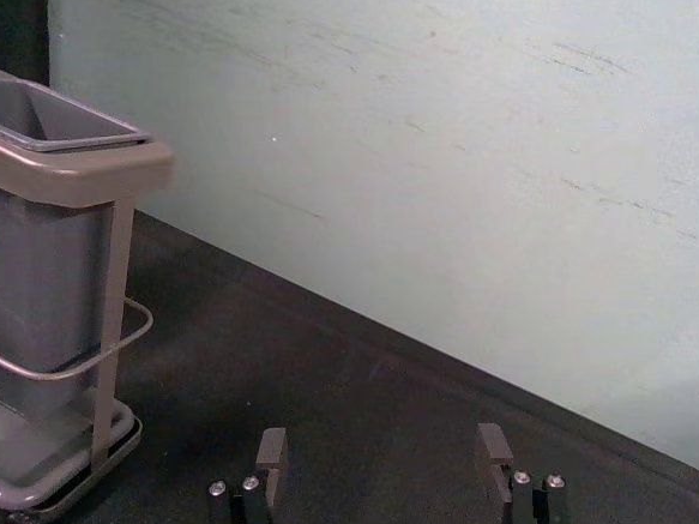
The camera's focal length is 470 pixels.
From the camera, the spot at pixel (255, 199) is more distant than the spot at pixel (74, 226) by 0.614 meters.
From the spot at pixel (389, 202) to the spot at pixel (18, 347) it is 0.579 meters.
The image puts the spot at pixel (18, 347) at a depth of 0.176 meters.
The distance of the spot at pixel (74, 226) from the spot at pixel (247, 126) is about 0.611 meters.
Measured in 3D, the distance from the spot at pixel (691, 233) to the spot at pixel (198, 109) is 0.729 meters.
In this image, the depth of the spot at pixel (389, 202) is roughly 0.711 meters.
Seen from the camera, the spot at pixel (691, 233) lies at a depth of 0.606 meters.
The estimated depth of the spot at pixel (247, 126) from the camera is 0.738 meters.
